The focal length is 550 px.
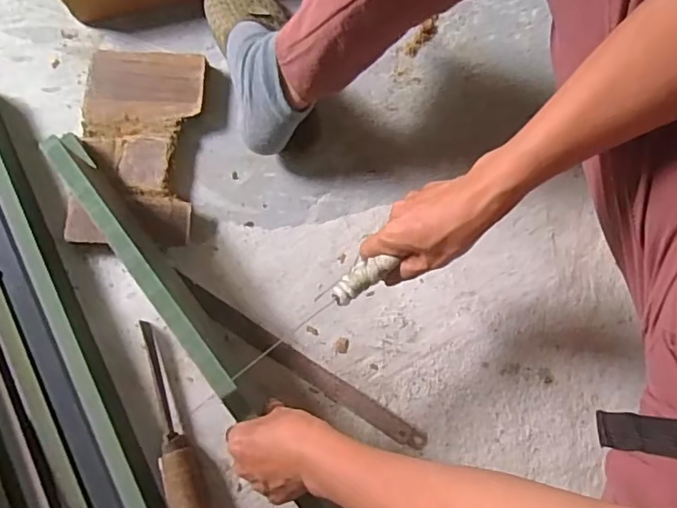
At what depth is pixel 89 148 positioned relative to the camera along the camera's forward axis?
61.0cm

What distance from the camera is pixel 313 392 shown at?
21.94 inches

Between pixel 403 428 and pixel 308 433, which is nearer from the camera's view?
pixel 308 433

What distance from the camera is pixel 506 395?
0.553 m

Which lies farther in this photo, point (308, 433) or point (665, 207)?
point (308, 433)

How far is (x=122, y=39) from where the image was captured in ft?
2.177

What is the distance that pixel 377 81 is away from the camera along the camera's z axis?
2.085 ft

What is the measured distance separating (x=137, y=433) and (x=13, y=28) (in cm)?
49.3

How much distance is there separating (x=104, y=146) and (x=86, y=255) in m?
0.119

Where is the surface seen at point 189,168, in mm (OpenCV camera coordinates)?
(-167, -96, 631)

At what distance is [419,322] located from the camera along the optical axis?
22.49 inches

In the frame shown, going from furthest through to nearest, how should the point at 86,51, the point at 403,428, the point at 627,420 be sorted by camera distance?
the point at 86,51
the point at 403,428
the point at 627,420

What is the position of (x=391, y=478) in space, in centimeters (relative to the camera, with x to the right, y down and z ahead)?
(3.2, 13.5, 32.4)

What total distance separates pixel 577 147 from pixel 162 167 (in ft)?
1.405

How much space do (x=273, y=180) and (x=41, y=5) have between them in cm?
35.8

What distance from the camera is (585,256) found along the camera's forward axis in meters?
0.586

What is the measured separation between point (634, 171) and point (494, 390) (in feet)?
0.857

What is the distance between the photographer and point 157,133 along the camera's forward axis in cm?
61.4

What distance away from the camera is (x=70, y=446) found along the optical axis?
21.24 inches

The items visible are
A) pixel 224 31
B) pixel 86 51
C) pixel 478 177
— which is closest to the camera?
pixel 478 177

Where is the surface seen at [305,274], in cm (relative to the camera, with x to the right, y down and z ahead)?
(-3.4, 2.2, 58.8)

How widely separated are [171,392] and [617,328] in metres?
0.465
